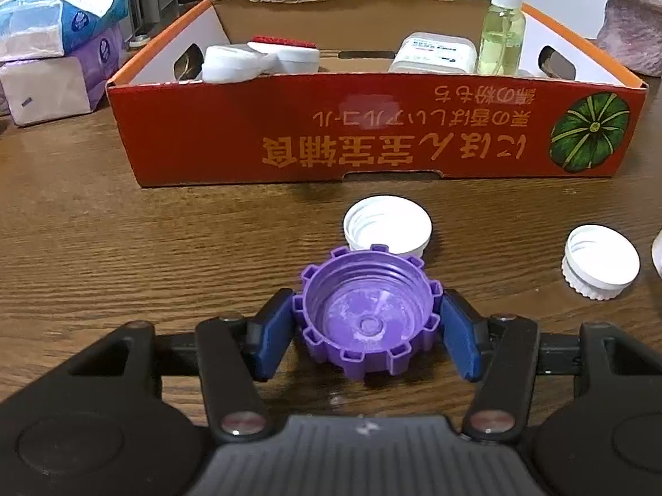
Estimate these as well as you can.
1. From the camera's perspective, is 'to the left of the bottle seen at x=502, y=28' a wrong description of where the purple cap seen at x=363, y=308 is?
no
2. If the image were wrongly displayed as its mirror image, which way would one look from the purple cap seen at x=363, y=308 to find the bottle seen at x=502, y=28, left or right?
left
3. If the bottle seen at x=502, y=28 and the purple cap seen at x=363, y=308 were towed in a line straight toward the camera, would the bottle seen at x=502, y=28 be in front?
no
